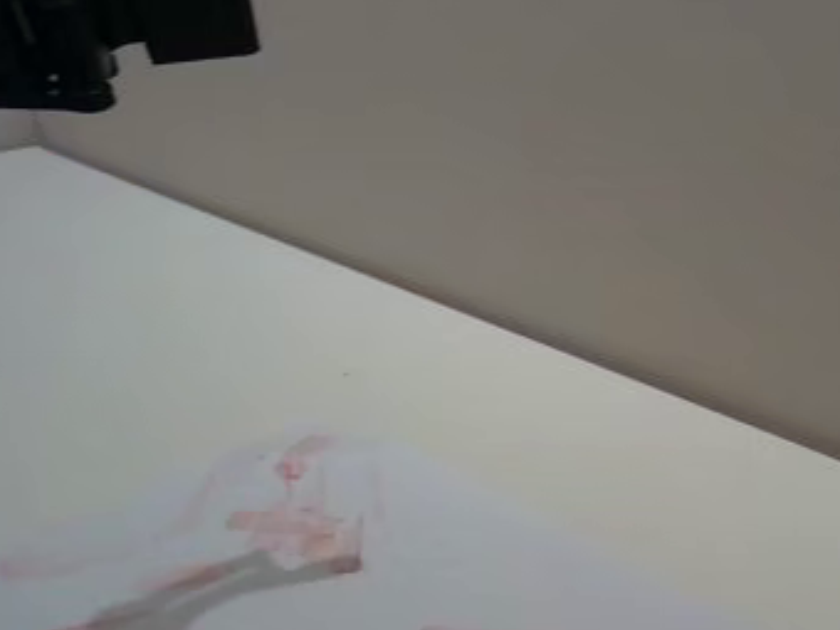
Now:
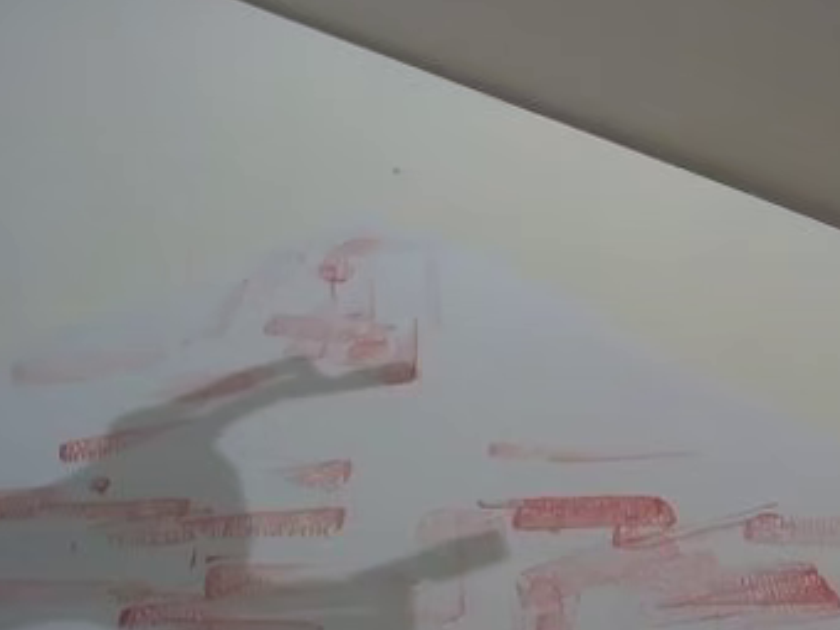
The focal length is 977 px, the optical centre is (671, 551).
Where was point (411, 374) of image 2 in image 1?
[356, 564]
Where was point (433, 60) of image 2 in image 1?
[385, 271]
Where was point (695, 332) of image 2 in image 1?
[605, 521]
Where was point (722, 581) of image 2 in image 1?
out of view
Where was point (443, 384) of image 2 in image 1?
[385, 573]
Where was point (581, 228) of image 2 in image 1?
[510, 426]
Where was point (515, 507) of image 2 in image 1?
out of view
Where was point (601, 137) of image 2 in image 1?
[531, 339]
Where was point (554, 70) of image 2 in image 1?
[490, 284]
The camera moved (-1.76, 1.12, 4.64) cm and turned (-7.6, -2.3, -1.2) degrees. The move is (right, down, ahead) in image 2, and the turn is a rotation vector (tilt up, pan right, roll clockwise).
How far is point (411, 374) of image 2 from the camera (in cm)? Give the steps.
In image 1: (356, 564)
Lens distortion: small
With the camera's turn undone = (356, 564) rotated by (7.6, 2.3, 1.2) degrees = (398, 428)
Disparity in y = 428 - 374 = 54 px
Pixels from centre = 428 - 551 = -123 px
Depth = (focal length * move down - pixels from centre * move ahead) / disparity = (977 * 1.12 - (-123) * 4.64) / 54 = (1094.24 - (-570.72)) / 54 = 1664.96 / 54 = 30.8 cm
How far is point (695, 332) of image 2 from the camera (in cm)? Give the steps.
In image 1: (605, 521)
Lens distortion: small
With the camera's turn undone = (605, 521) rotated by (7.6, 2.3, 1.2) degrees = (646, 389)
Disparity in y = 389 - 332 = 57 px
Pixels from centre = 389 - 551 = -162 px
Depth = (focal length * move down - pixels from centre * move ahead) / disparity = (977 * 1.12 - (-162) * 4.64) / 57 = (1094.24 - (-751.68)) / 57 = 1845.92 / 57 = 32.4 cm
